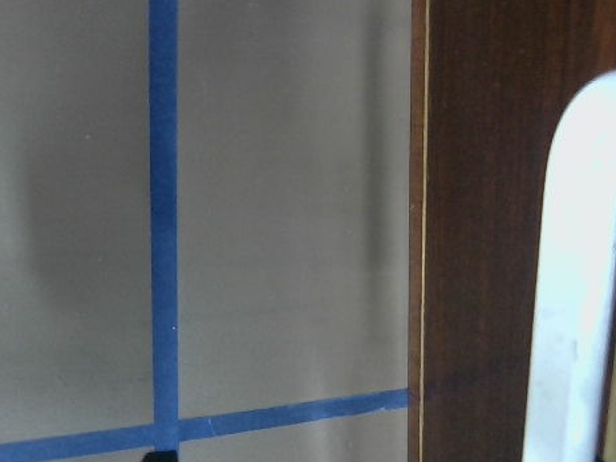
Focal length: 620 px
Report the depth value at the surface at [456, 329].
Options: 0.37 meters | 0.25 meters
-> 0.25 meters
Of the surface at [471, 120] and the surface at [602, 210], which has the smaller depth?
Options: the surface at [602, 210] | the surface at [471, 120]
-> the surface at [602, 210]
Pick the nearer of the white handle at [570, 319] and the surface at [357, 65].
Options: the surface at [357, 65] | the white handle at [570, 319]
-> the white handle at [570, 319]
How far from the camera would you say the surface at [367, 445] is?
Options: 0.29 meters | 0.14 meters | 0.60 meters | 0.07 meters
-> 0.29 meters
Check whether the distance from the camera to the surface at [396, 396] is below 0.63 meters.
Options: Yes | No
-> Yes
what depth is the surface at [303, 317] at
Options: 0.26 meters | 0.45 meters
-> 0.26 meters
